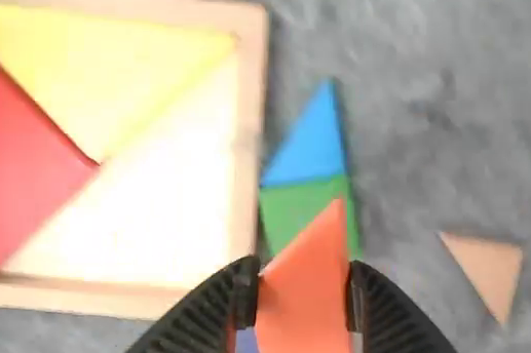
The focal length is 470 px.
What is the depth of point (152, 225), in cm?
18.0
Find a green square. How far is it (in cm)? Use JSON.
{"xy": [294, 213], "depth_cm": 17.5}
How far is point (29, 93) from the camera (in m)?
0.164
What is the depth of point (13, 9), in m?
0.158
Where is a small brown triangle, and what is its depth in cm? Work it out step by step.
Pixel: (489, 270)
Opposite edges: (469, 280), (519, 246)
Span in pixels = sqrt((519 - 469)**2 + (280 - 246)**2) = 60 px
True span ~ 2.4 cm
Depth = focal length * true span / span in pixels = 470 * 2.4 / 60 = 18.8 cm
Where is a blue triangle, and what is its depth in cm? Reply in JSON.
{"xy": [308, 143], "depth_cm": 17.0}
